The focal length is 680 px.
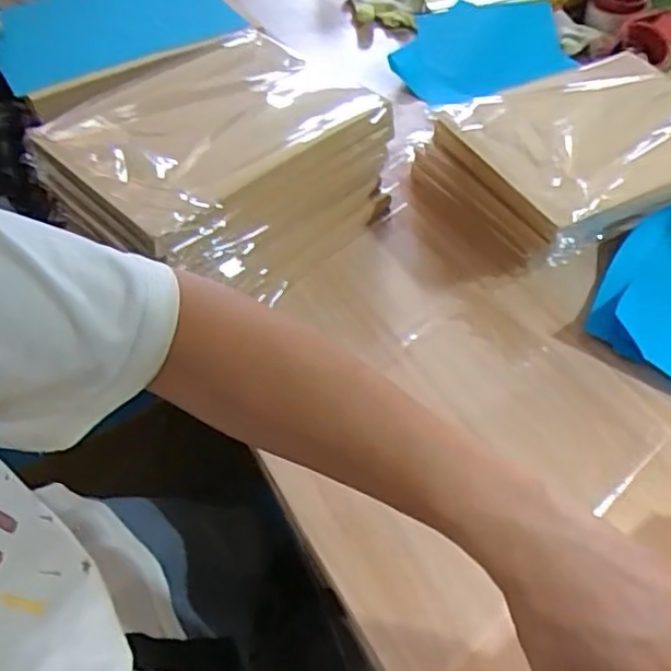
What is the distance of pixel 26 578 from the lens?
42.3 cm

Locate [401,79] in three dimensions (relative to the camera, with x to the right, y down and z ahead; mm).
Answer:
(97, -377, 1003)

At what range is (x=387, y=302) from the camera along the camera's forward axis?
0.745 meters

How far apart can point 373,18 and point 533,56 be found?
26.4 centimetres

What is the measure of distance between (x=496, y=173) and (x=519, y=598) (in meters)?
0.487

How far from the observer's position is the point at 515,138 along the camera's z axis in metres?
0.711

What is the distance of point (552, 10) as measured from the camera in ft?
3.452

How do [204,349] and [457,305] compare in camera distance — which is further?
[457,305]

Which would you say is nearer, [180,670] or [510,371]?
[180,670]

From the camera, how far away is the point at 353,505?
0.567 metres

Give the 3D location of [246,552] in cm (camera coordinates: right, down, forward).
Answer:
(-9.8, 23.9, 75.3)

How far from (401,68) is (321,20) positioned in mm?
235

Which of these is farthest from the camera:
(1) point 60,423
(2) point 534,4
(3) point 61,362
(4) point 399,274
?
(2) point 534,4

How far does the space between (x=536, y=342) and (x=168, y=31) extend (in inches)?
23.82

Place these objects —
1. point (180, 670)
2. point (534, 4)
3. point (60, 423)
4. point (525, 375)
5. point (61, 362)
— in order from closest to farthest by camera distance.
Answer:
1. point (61, 362)
2. point (60, 423)
3. point (180, 670)
4. point (525, 375)
5. point (534, 4)

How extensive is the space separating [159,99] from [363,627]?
526mm

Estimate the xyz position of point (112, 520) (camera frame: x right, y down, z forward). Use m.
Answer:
(-0.210, 0.174, 0.642)

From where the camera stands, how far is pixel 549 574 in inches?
13.39

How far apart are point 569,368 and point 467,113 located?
0.298 metres

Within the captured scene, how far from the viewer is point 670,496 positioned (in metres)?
0.590

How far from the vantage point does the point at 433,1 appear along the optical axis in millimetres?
1088

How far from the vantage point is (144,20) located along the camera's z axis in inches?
34.48

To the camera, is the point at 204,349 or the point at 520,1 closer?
the point at 204,349
